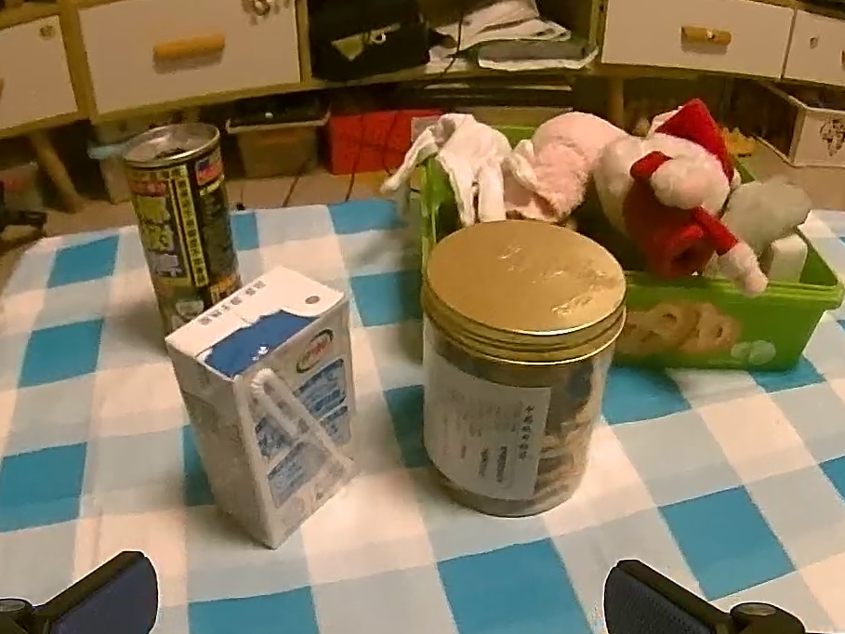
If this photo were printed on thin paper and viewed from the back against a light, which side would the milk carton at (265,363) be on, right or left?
right
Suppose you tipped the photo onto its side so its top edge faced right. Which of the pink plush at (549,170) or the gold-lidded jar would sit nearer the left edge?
the gold-lidded jar
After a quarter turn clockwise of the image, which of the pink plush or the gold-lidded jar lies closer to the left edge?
the gold-lidded jar
